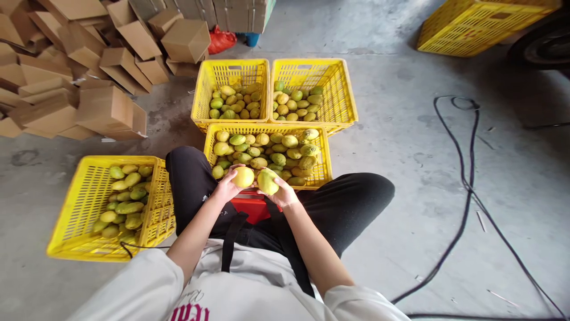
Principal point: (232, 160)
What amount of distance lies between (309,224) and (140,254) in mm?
354

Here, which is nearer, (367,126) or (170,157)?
(170,157)

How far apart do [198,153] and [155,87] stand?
3.303ft

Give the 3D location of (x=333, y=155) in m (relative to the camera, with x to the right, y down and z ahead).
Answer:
(0.570, -0.037, 0.781)

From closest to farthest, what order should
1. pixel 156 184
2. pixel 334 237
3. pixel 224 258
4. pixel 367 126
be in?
pixel 224 258 → pixel 334 237 → pixel 156 184 → pixel 367 126

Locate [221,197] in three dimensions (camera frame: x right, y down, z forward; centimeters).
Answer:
(-3.1, 12.3, 35.5)

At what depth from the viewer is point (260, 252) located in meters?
0.294

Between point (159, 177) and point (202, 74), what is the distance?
2.298 feet

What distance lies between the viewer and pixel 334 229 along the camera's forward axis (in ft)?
1.028

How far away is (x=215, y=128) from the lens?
0.638m

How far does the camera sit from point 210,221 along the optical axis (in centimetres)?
33.3

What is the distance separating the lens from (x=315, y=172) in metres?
0.592

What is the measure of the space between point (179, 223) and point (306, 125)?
2.109ft

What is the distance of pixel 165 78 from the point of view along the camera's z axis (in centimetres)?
97.5

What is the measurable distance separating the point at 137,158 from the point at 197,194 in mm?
435

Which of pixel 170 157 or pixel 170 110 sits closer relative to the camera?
pixel 170 157

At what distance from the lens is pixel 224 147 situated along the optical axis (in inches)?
24.76

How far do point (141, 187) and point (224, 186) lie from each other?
0.569 m

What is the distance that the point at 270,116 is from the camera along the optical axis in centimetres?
58.9

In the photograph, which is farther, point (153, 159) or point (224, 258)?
point (153, 159)

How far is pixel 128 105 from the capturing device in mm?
785

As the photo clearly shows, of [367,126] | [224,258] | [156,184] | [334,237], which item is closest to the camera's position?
[224,258]

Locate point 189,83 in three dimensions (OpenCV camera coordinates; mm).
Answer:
(-322, -753, 1019)
